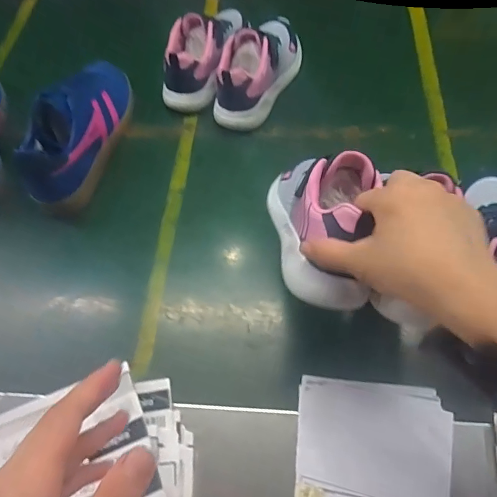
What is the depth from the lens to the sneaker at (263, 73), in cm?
63.7
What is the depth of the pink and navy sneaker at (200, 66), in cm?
64.4
